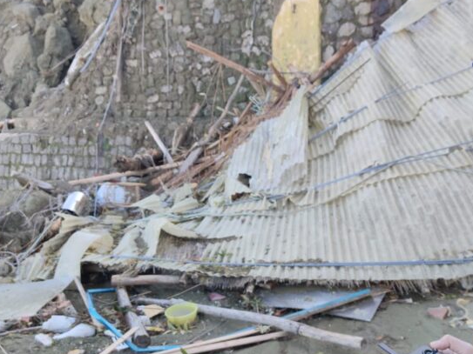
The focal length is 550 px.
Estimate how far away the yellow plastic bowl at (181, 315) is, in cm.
430.9
